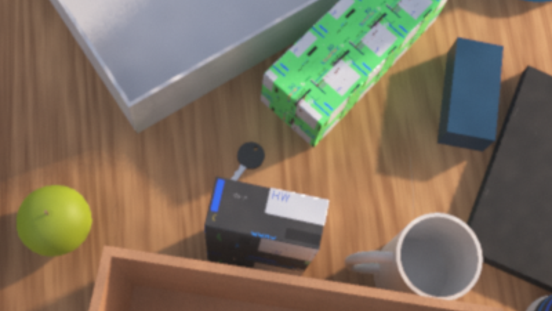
Tell me the distance from the viewpoint to the mug at (425, 259). (Unit: meters) 0.780 meters.
Distance of the block at (471, 94) from the lens? (Unit: meters) 0.792 meters.
what is distance of the spot at pixel (127, 232) to the camera
(Unit: meters) 0.774 meters.
Depth to the box at (353, 44), please. (Unit: meters) 0.762 meters.
Is the gap between the camera and the spot at pixel (490, 100) smaller than 0.6 meters? Reply YES or NO. NO.
How much distance separates the camera from the spot at pixel (320, 76)? (Unit: meters) 0.751 meters.
Say the depth of the spot at pixel (301, 100). (Unit: meters) 0.744 meters.
